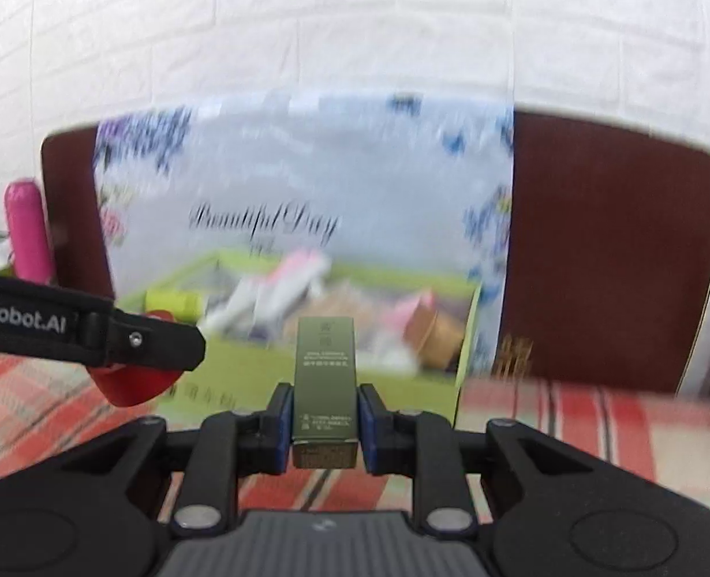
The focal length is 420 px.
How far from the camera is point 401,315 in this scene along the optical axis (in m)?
0.339

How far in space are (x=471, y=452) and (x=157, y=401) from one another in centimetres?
31.5

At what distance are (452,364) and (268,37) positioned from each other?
13.70 inches

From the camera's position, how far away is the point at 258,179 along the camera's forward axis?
0.400 m

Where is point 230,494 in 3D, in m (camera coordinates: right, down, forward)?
(-0.020, 0.034, 0.063)

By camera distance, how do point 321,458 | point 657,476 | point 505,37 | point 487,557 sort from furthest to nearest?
point 505,37 > point 657,476 > point 321,458 > point 487,557

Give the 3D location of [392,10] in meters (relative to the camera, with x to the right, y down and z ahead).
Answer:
(0.039, -0.250, 0.328)

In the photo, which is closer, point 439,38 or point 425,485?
point 425,485

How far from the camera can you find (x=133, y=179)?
1.461 ft

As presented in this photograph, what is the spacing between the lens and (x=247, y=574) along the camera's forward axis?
0.044 m

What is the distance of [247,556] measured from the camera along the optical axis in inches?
1.88

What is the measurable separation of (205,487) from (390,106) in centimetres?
34.1

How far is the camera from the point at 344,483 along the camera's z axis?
268 mm

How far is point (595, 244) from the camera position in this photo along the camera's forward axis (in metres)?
0.325

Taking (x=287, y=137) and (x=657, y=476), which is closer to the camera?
(x=657, y=476)

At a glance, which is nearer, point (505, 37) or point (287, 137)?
point (505, 37)

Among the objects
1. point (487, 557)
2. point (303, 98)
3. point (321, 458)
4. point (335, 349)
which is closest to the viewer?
point (487, 557)

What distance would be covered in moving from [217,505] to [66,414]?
0.350 meters

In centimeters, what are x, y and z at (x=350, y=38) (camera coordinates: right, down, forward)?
(-0.1, -23.1, 34.9)

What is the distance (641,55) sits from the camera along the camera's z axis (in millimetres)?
271

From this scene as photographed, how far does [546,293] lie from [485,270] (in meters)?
0.060

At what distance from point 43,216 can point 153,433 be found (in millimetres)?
603

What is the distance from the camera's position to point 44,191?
1.741ft
